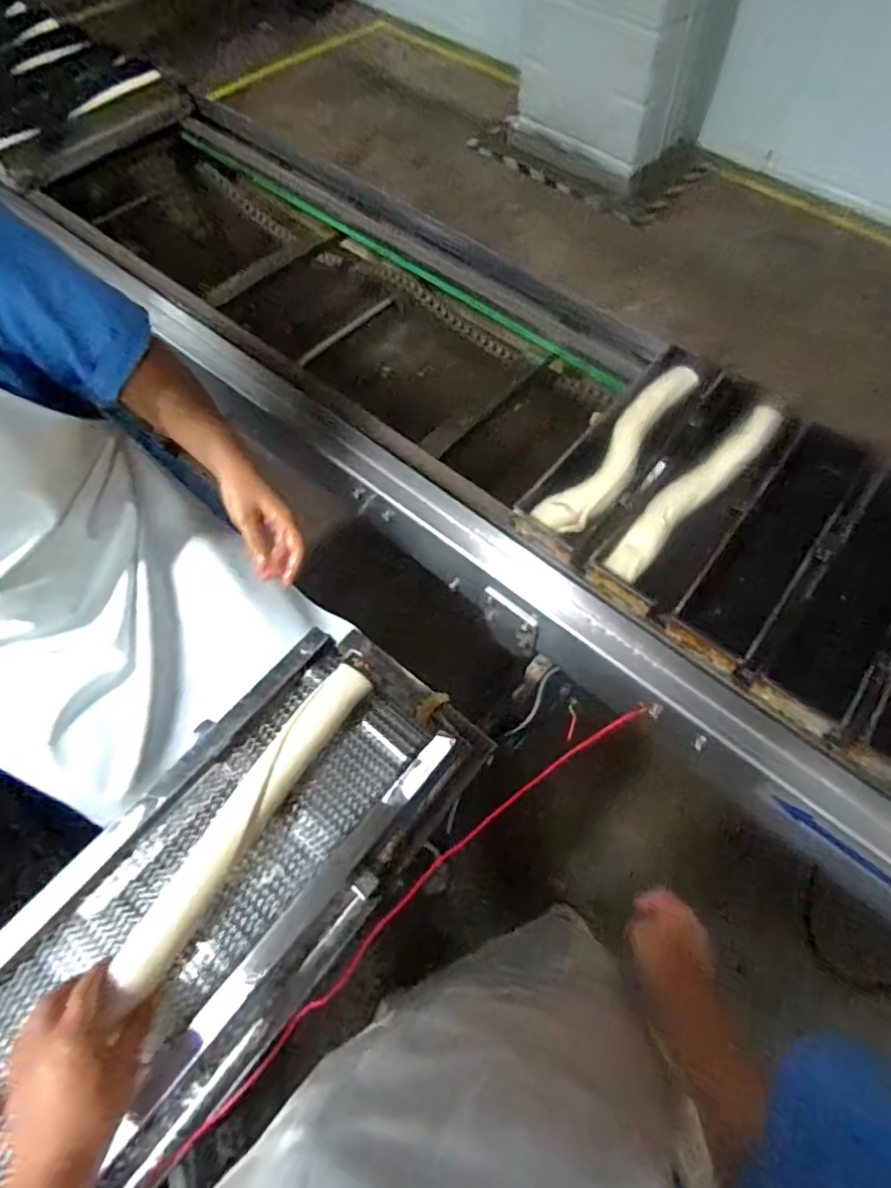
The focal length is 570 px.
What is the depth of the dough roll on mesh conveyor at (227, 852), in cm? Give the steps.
Edge pixels: (354, 667), (112, 1007)
Real span ≈ 42.6 cm
Span in pixels = sqrt((354 - 112)^2 + (1007 - 667)^2) = 417 px
Depth = focal length * real span / span in pixels = 570 * 42.6 / 417 = 58.2 cm
